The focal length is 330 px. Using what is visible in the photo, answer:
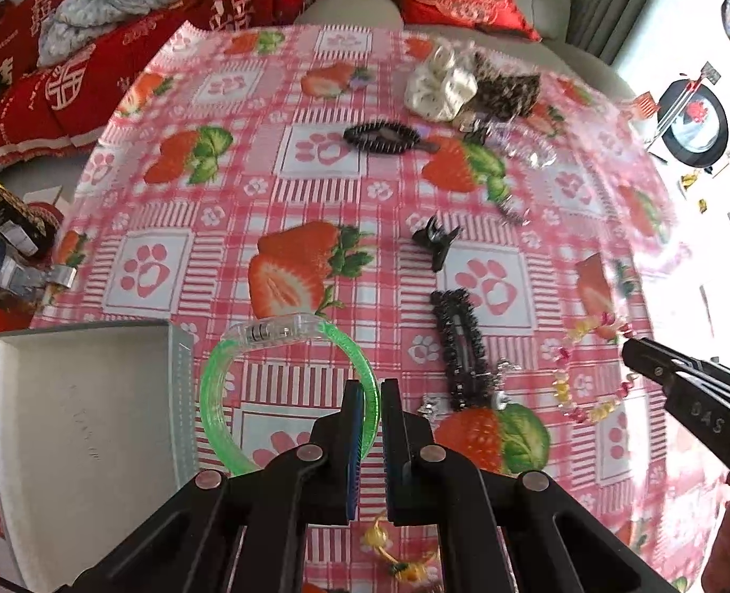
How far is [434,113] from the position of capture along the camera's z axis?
279mm

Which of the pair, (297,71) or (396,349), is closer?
(396,349)

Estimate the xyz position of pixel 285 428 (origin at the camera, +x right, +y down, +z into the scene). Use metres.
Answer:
(-0.047, 0.078, 0.178)

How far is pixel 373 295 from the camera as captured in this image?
0.215 meters

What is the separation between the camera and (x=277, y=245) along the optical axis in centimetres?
22.4

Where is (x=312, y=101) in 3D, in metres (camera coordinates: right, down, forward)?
(-0.055, -0.202, 0.292)

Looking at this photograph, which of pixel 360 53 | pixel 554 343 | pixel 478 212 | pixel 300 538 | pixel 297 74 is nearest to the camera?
pixel 300 538

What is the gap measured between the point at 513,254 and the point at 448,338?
9.6cm

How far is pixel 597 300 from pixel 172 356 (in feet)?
1.028

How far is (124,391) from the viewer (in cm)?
16.8

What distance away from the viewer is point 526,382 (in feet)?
0.657

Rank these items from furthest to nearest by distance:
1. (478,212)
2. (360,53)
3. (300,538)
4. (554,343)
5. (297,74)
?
(360,53)
(297,74)
(478,212)
(554,343)
(300,538)

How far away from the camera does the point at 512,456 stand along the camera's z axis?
18.0 centimetres

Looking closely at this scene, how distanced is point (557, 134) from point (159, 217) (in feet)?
1.428

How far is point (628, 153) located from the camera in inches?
13.14

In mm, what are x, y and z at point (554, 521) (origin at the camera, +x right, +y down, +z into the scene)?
(38, 45, 46)

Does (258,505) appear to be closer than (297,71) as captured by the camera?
Yes

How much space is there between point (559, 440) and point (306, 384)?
0.587 ft

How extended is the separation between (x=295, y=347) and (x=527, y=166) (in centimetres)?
27.4

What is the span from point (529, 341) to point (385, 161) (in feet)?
0.604

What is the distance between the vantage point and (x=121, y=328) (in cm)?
16.2

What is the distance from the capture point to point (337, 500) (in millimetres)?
63

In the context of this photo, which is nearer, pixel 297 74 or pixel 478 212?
pixel 478 212
